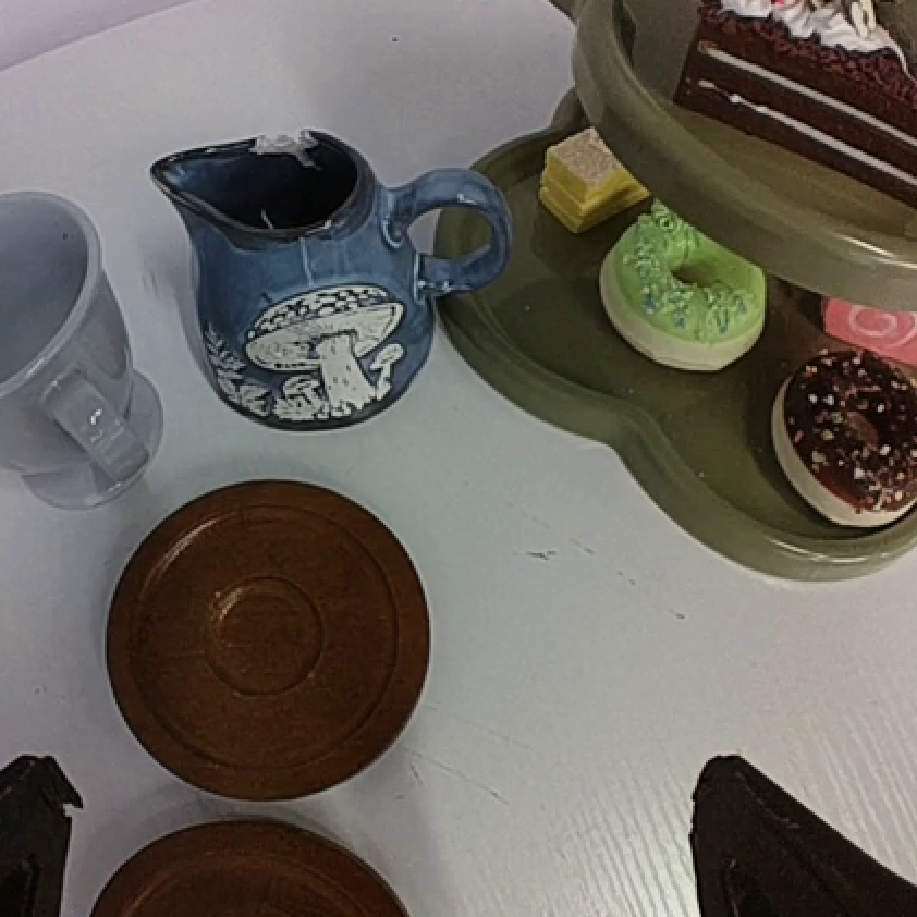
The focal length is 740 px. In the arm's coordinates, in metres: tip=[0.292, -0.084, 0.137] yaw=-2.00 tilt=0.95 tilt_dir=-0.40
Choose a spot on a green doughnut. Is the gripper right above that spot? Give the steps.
Green doughnut: pixel (689, 303)
Going straight down, the gripper lands at: (405, 808)
Error right in the picture: about 0.108 m
Error up in the picture: about 0.166 m
Picture right, in the arm's axes = (cos(yaw), sin(yaw)) = (cos(-2.00), sin(-2.00)) = (-0.416, -0.909)
Picture up, in the arm's axes = (-sin(yaw), cos(yaw)) = (0.909, -0.416)
Move = error right * picture right + error up * picture up = 0.108 * (-0.416, -0.909) + 0.166 * (0.909, -0.416) = (0.106, -0.167) m
Goal = tip + move = (0.292, -0.084) + (0.106, -0.167) = (0.398, -0.251) m
Distance to move = sqrt(0.106^2 + (-0.167)^2) = 0.198 m
Lined up (within 0.02 m)? 0.198 >= 0.02, so no
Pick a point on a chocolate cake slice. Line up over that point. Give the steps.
Chocolate cake slice: pixel (793, 64)
Going straight down, the gripper lands at: (405, 808)
Error right in the picture: about 0.095 m
Error up in the picture: about 0.143 m
Picture right, in the arm's axes = (cos(yaw), sin(yaw)) = (cos(-2.00), sin(-2.00)) = (-0.416, -0.909)
Picture up, in the arm's axes = (-sin(yaw), cos(yaw)) = (0.909, -0.416)
Move = error right * picture right + error up * picture up = 0.095 * (-0.416, -0.909) + 0.143 * (0.909, -0.416) = (0.090, -0.146) m
Goal = tip + move = (0.292, -0.084) + (0.090, -0.146) = (0.382, -0.230) m
Distance to move = sqrt(0.090^2 + (-0.146)^2) = 0.172 m
Lined up before moving (within 0.02 m)? 0.172 >= 0.02, so no
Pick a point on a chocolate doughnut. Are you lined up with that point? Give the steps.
Chocolate doughnut: pixel (852, 419)
Going straight down, the gripper lands at: (405, 808)
Error right in the picture: about 0.164 m
Error up in the picture: about 0.116 m
Picture right, in the arm's axes = (cos(yaw), sin(yaw)) = (cos(-2.00), sin(-2.00)) = (-0.416, -0.909)
Picture up, in the arm's axes = (-sin(yaw), cos(yaw)) = (0.909, -0.416)
Move = error right * picture right + error up * picture up = 0.164 * (-0.416, -0.909) + 0.116 * (0.909, -0.416) = (0.037, -0.197) m
Goal = tip + move = (0.292, -0.084) + (0.037, -0.197) = (0.329, -0.281) m
Distance to move = sqrt(0.037^2 + (-0.197)^2) = 0.200 m
Lined up (within 0.02 m)? 0.200 >= 0.02, so no
